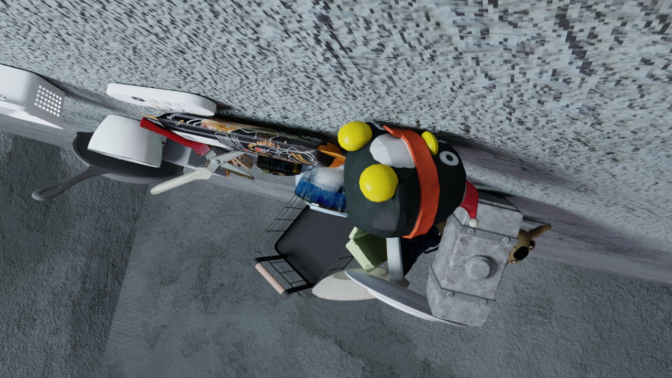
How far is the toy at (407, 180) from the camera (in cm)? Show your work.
Edges: (344, 188), (476, 188)
Real size ~ 11.7 cm
Apparent size = 476 - 344 = 132 px
Focal length ~ 480 px
Distance from the camera = focal length * real size / apparent size = 480 * 11.7 / 132 = 42.5 cm
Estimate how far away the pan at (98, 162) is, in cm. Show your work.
Edges: (32, 193), (183, 169)
Real size ~ 26.7 cm
Apparent size = sqrt((183 - 32)**2 + (193 - 169)**2) = 153 px
Distance from the camera = focal length * real size / apparent size = 480 * 26.7 / 153 = 83.8 cm
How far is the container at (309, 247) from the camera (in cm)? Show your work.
Edges: (345, 216), (281, 295)
Real size ~ 21.7 cm
Apparent size = sqrt((345 - 281)**2 + (295 - 216)**2) = 102 px
Distance from the camera = focal length * real size / apparent size = 480 * 21.7 / 102 = 102.1 cm
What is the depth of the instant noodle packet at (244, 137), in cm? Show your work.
Edges: (145, 116), (343, 156)
Real size ~ 24.1 cm
Apparent size = sqrt((343 - 145)**2 + (156 - 116)**2) = 202 px
Distance from the camera = focal length * real size / apparent size = 480 * 24.1 / 202 = 57.3 cm
